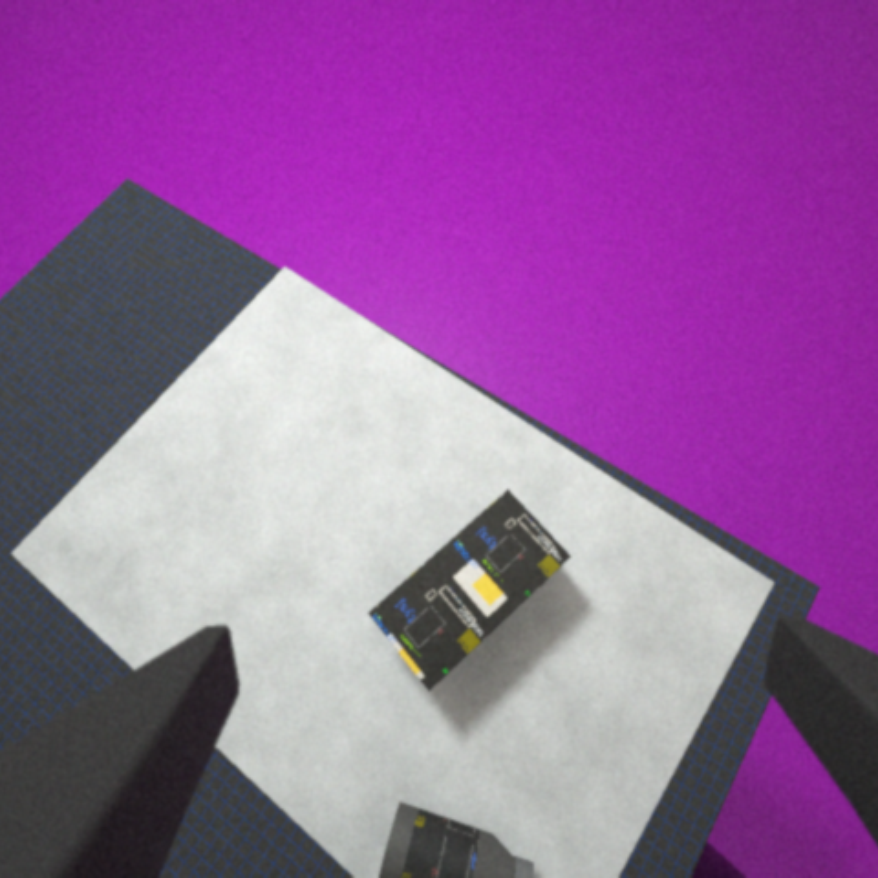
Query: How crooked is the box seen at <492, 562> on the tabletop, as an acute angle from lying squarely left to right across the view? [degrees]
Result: 41°.
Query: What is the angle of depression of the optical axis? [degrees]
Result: 71°.
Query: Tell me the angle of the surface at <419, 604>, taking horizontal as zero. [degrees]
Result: 0°.
